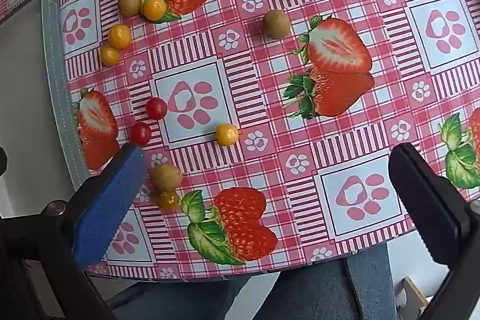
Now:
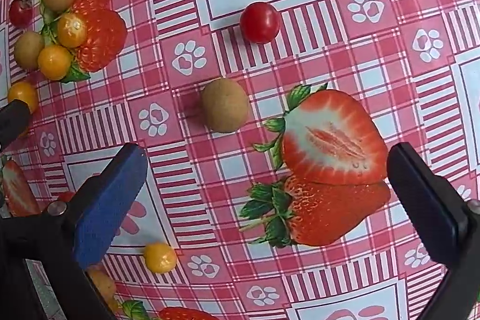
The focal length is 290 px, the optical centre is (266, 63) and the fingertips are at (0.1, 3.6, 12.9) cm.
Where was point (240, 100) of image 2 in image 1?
[286, 21]
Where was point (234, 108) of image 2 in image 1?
[283, 22]
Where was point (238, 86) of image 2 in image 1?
[284, 13]
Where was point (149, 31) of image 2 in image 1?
out of view
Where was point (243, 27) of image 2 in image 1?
out of view
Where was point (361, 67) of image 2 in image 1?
[350, 7]
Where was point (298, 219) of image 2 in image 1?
[319, 96]
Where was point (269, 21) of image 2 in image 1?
out of view
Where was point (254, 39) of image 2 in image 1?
out of view
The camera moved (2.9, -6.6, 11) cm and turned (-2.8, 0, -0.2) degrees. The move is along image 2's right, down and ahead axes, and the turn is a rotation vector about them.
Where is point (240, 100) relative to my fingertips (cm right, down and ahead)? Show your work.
Match in image 1: (286, 21)
Lens distortion: small
Corrected for the turn = (286, 21) rotated by (2.8, 0, 0.2) degrees = (286, 6)
Disparity in y = 6 - 100 = -94 px
Pixels from centre = 6 - 63 = -57 px
Depth = (focal length * move down - pixels from centre * move ahead) / disparity = (290 * (-6.6) - (-57) * 11) / (-94) = (-1914 - (-627)) / (-94) = -1287 / (-94) = 13.7 cm
Right of the camera = (x - centre x) * depth / focal length = (240 - 266) * 13.7 / 290 = -1.2 cm
Down from the camera = (y - centre y) * depth / focal length = (100 - 63) * 13.7 / 290 = 1.7 cm
Offset = (right, down, depth) - fingertips = (-1.2, 1.7, 13.7) - (0.1, 3.6, 12.9) = (-1.3, -1.9, 0.8) cm
If I closed now, would that point be between the fingertips? maybe
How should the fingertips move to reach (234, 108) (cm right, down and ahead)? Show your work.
Match in image 1: (283, 22)
Lens distortion: small
Corrected for the turn = (283, 22) rotated by (2.8, 0, 0.2) degrees = (283, 7)
Disparity in y = 7 - 108 = -101 px
Pixels from centre = 7 - 63 = -56 px
Depth = (focal length * move down - pixels from centre * move ahead) / disparity = (290 * (-6.6) - (-56) * 11) / (-101) = (-1914 - (-616)) / (-101) = -1298 / (-101) = 12.9 cm
Right of the camera = (x - centre x) * depth / focal length = (234 - 266) * 12.9 / 290 = -1.4 cm
Down from the camera = (y - centre y) * depth / focal length = (108 - 63) * 12.9 / 290 = 2.0 cm
Offset = (right, down, depth) - fingertips = (-1.4, 2.0, 12.9) - (0.1, 3.6, 12.9) = (-1.5, -1.6, 0.0) cm
If I closed now, would that point be between the fingertips? maybe
